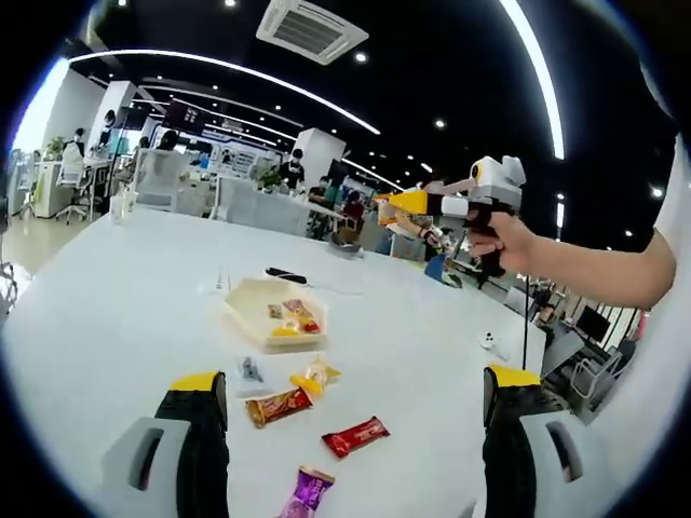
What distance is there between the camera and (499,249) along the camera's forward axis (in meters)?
0.260

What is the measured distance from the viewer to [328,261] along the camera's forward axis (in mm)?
934

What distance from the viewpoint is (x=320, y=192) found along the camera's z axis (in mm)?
4274

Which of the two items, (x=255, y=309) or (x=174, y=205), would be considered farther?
(x=174, y=205)

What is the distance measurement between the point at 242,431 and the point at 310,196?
437.7cm

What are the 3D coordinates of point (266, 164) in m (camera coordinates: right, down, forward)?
(-2.368, -2.841, 5.673)

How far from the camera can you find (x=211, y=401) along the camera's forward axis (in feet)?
0.217

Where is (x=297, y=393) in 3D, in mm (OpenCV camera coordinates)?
(-70, 168, 263)

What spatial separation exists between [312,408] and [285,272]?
42.3 cm

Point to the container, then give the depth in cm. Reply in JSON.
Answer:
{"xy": [270, 315], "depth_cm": 41.9}

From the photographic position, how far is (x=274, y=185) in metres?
3.011

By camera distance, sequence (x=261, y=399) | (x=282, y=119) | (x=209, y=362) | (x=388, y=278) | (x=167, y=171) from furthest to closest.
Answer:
(x=282, y=119) > (x=167, y=171) > (x=388, y=278) > (x=209, y=362) > (x=261, y=399)

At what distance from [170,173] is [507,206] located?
2.339 m

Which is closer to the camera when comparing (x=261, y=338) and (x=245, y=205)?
(x=261, y=338)

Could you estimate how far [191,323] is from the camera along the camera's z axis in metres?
0.305

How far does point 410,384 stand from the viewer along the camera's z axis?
0.375 meters

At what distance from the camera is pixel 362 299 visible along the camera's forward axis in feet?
2.262

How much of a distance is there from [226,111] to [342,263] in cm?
662.1
